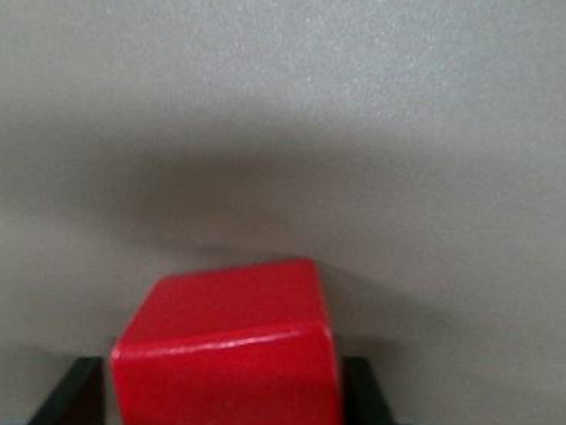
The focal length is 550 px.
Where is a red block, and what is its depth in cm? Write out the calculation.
Pixel: (225, 366)
Edges: (120, 409), (338, 379)
Apparent span = √((338 − 120)² + (409 − 379)²) = 220 px
True span ≈ 4.7 cm
Distance = focal length × true span / apparent span = 550 × 4.7 / 220 = 11.8 cm
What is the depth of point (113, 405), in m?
0.169
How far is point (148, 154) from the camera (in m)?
0.158
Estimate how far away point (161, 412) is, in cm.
11.7
